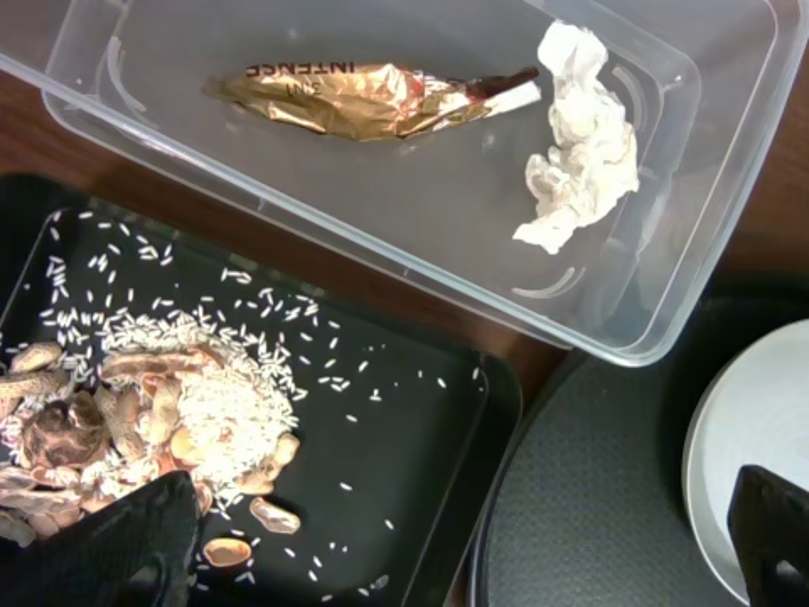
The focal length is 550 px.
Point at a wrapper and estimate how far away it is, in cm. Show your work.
Location: (364, 102)
Edges: (221, 98), (521, 106)
Size in pixels = sqrt((521 - 221)^2 + (106 - 98)^2) = 300 px
Physical size: about 15.5 cm
Depth = focal length * physical size / size in pixels = 550 * 15.5 / 300 = 28.4 cm
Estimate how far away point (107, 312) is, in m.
0.283
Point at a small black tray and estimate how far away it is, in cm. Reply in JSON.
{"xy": [413, 457], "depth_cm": 31.1}
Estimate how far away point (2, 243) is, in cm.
26.9
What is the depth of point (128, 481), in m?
0.282
